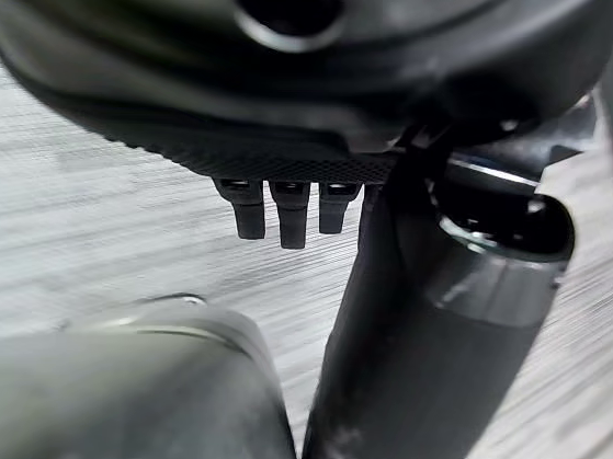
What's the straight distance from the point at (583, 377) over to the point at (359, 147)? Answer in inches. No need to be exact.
50 in
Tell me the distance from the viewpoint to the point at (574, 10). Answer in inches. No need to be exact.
2 in
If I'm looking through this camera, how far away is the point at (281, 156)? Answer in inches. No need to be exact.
3 in
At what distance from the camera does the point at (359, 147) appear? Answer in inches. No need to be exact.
3 in
